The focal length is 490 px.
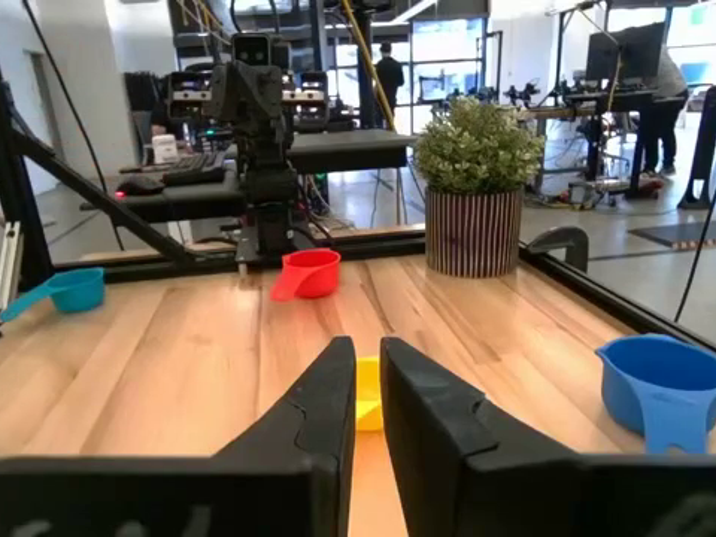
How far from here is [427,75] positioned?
5.171 m

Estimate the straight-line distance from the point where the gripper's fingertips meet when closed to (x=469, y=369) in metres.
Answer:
0.368

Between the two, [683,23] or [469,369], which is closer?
[469,369]

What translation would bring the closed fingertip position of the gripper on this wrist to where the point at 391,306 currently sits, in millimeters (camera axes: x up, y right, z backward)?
(-28, 37, -488)

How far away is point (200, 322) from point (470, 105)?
44.9 cm

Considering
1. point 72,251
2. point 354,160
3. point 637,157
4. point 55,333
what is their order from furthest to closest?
point 637,157, point 354,160, point 72,251, point 55,333

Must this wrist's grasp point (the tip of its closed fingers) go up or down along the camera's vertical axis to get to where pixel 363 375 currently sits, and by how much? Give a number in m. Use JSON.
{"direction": "down", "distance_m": 0.071}

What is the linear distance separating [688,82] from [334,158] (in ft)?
17.813

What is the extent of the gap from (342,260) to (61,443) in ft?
1.576

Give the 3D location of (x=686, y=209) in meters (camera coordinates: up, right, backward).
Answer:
(0.538, 2.999, -4.597)

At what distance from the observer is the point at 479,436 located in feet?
0.212

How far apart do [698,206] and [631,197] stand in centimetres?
60.7

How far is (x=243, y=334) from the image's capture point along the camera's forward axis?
541mm

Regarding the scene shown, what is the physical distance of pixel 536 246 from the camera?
0.713m

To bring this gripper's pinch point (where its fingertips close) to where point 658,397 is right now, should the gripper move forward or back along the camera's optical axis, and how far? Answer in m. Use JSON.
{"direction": "forward", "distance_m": 0.223}

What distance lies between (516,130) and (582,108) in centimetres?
495.8

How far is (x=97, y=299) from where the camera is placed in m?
0.629

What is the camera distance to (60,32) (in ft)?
15.166

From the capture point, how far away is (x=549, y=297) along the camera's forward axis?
60.5 centimetres

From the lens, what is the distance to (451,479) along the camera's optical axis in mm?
68

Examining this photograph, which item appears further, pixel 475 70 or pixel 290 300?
pixel 475 70

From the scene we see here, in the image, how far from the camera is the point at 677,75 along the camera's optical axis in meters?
4.702

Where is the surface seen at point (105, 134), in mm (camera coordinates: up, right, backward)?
(1412, -2673, -4912)

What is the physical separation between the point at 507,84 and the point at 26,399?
569.3 cm

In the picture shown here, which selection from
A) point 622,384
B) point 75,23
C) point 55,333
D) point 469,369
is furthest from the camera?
point 75,23

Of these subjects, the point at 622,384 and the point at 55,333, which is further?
the point at 55,333

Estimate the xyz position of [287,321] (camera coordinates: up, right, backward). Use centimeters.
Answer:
(-6.3, -8.4, -56.6)
